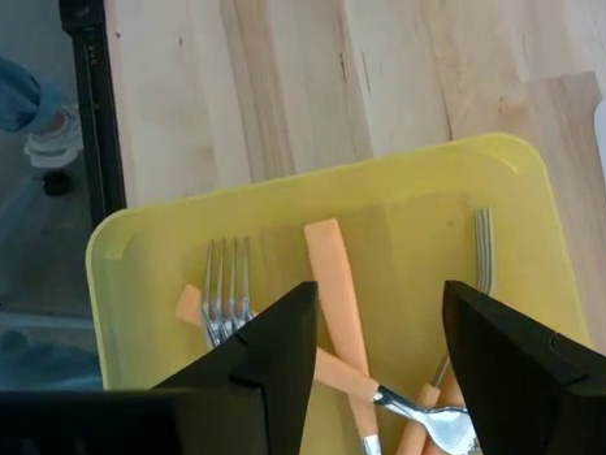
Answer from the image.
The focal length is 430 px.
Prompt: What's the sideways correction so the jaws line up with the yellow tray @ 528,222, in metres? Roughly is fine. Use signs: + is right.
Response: +0.07

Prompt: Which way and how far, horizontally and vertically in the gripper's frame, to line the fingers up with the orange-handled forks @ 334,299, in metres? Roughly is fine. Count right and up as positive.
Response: (-0.02, -0.05)

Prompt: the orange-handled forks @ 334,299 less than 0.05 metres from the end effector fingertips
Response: no

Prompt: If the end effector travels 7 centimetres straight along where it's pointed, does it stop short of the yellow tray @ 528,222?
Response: yes

